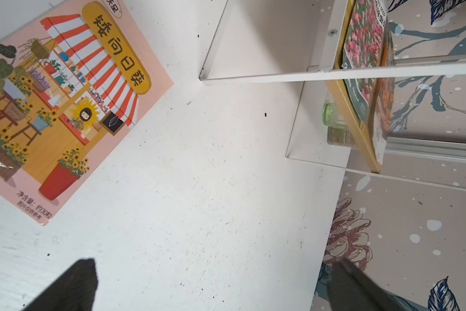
Aligning the claw with the pink seed packet @ (29, 98) in the end effector's frame takes fourteen centimetres left and two centimetres up.
The axial distance from the jaws to the pink seed packet @ (29, 98) is twelve centimetres.
